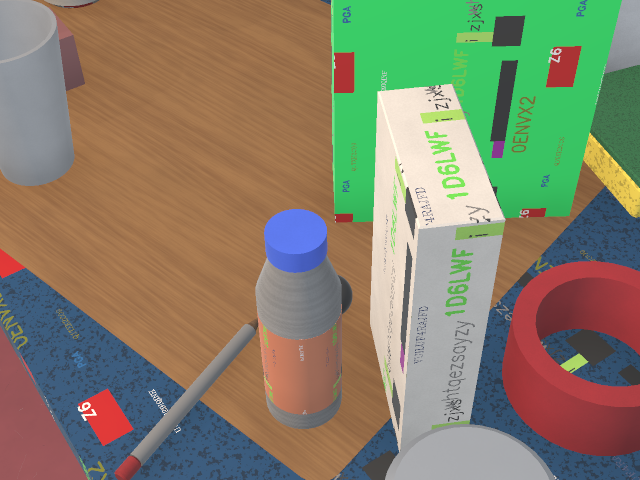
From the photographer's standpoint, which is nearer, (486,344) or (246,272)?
(486,344)

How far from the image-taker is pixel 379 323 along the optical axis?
21.53 inches

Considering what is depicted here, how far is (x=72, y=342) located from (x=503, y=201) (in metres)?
0.294

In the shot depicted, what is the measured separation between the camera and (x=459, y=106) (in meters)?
0.450

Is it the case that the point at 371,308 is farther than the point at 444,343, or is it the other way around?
the point at 371,308

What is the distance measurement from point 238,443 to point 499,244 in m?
0.207

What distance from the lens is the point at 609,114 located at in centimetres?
67.5

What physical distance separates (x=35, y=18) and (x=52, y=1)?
19.8cm

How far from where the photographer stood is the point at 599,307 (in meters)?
0.568

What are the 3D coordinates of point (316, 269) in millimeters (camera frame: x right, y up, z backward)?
(-2, -14, -459)

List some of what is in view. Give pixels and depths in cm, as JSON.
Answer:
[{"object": "bottle", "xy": [300, 321], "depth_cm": 46.9}, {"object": "box", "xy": [430, 258], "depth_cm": 41.1}]

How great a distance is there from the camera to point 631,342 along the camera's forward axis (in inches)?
22.52

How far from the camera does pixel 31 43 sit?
661mm

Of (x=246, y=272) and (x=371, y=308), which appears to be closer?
(x=371, y=308)

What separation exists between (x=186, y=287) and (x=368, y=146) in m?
0.147

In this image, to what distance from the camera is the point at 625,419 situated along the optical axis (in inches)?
19.59

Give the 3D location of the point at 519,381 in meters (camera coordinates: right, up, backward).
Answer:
(0.110, -0.078, -0.528)

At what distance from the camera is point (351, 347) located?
0.578m
